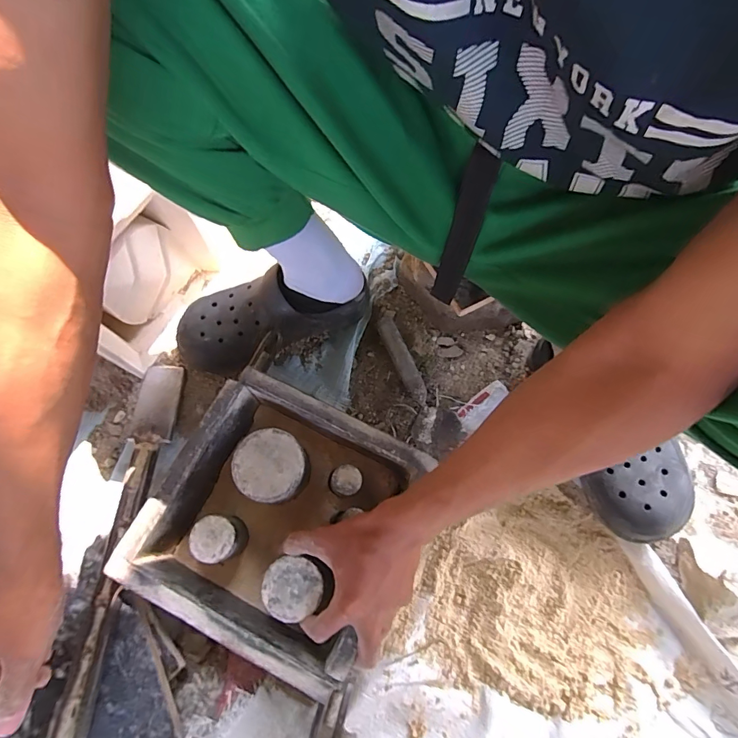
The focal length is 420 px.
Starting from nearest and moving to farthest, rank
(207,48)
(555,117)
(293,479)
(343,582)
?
(555,117) < (207,48) < (343,582) < (293,479)

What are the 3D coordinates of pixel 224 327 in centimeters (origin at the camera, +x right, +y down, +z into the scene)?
(-18.7, -5.4, 54.4)

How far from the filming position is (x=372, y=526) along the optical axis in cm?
36.6

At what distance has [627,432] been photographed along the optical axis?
232mm

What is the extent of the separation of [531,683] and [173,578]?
0.395m

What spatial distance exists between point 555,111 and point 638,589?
20.40 inches

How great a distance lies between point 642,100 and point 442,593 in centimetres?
49.7

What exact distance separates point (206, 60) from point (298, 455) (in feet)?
1.099

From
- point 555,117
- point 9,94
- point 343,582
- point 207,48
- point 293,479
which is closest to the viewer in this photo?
point 9,94

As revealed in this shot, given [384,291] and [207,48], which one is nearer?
[207,48]

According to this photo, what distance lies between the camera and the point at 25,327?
22.3 cm

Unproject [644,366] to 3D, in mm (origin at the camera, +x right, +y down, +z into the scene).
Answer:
(141, -1, 216)

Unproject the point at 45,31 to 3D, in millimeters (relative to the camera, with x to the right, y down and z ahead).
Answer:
(-125, -130, 162)

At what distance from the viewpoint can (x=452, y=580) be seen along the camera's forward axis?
503mm

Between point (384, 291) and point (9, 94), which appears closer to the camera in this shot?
point (9, 94)

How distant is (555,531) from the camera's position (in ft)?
1.671

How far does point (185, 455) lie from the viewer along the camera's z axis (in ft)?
1.413

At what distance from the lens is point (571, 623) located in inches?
18.95

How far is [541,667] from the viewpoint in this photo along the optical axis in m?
0.465

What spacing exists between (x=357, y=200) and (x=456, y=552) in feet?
1.338

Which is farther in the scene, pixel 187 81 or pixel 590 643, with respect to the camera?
pixel 590 643

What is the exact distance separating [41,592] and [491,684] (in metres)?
0.440

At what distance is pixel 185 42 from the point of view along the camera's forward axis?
0.255 m
